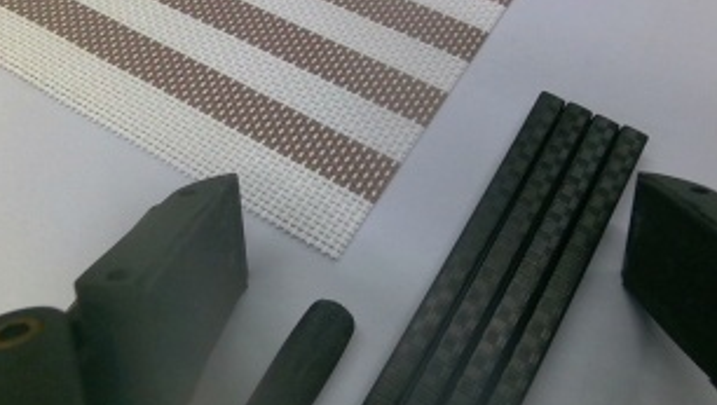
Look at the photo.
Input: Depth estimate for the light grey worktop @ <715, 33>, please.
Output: 126 millimeters
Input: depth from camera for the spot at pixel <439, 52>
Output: 126 millimeters
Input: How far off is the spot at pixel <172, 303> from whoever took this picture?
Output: 68 millimeters
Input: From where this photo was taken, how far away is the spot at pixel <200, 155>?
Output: 117 millimeters
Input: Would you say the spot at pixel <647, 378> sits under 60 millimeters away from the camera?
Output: No
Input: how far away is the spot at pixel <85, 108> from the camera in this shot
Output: 125 millimeters
